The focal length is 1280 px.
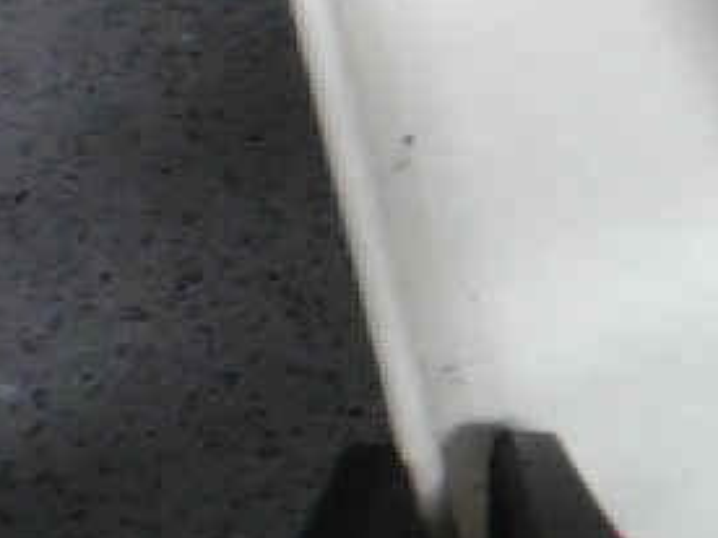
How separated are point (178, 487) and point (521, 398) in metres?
0.12

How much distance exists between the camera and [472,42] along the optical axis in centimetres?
11.7

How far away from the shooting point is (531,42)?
0.12 metres

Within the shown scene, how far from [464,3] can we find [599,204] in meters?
0.02

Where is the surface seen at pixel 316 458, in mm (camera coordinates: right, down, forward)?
(-7, 34, 231)

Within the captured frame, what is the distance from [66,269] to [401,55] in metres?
0.13

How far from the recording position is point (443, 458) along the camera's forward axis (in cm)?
11.8

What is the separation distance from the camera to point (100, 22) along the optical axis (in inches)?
9.53

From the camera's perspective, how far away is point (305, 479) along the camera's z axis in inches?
9.07

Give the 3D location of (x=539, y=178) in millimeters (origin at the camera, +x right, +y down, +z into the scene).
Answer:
(17, -9, 119)

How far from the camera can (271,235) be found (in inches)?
9.39

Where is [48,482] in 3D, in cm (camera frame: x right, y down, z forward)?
(-5.4, 3.7, 22.9)

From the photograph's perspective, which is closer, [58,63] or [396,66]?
[396,66]

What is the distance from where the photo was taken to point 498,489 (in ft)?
0.34

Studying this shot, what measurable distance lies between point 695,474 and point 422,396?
0.03 metres

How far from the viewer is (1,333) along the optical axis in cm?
23.4

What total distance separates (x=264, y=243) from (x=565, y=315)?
0.12m

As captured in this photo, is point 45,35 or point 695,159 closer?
point 695,159

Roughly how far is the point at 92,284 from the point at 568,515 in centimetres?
15.2

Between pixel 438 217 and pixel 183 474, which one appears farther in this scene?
pixel 183 474

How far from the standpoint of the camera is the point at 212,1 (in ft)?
0.80
